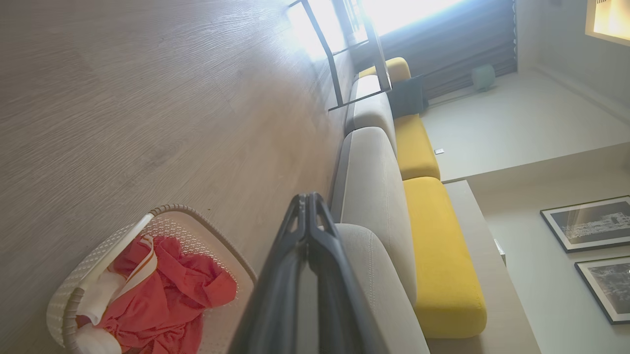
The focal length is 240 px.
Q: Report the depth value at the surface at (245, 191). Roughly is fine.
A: 75 cm
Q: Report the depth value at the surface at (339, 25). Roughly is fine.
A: 288 cm
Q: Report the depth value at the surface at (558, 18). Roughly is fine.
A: 255 cm
